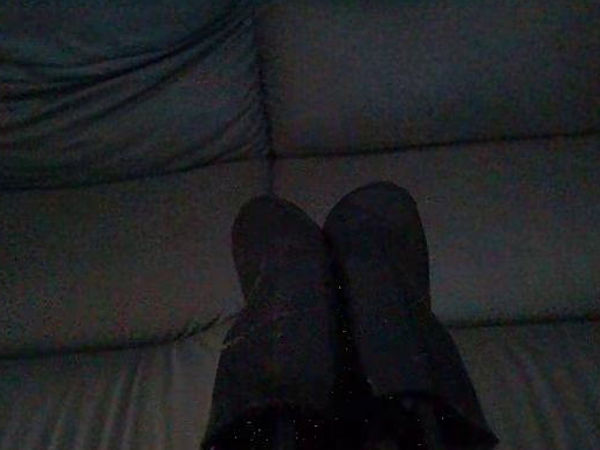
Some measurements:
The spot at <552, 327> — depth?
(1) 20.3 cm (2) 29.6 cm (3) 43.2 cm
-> 3
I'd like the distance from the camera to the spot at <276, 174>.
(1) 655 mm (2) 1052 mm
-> 1
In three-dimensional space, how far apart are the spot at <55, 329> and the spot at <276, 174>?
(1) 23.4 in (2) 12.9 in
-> 2
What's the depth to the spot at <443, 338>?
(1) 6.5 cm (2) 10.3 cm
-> 1
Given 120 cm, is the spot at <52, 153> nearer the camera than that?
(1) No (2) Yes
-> 2
